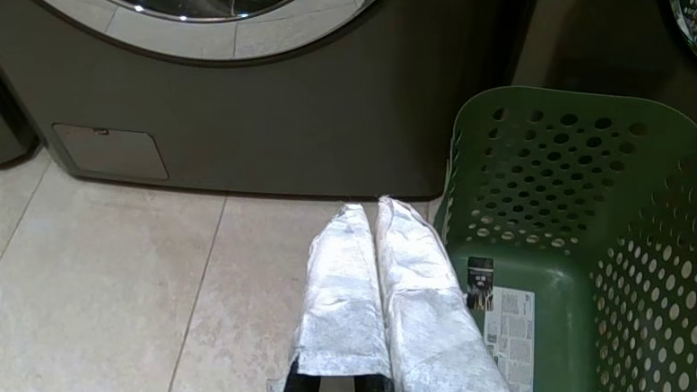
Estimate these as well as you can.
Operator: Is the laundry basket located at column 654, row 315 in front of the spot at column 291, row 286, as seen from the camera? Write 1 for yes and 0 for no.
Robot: 1
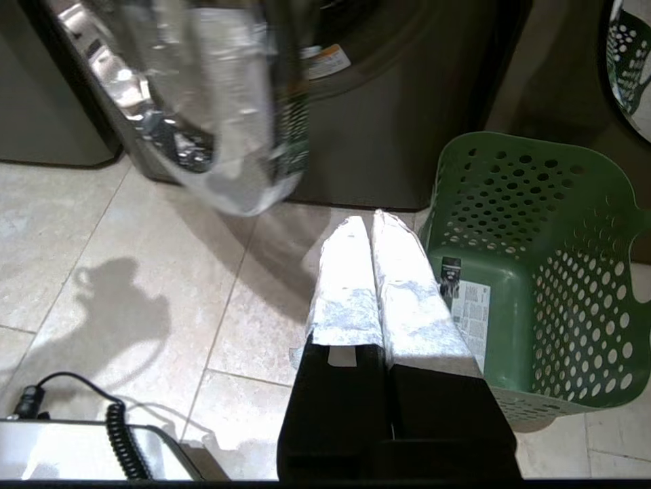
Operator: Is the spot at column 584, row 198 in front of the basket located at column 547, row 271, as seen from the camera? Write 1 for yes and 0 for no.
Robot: 1
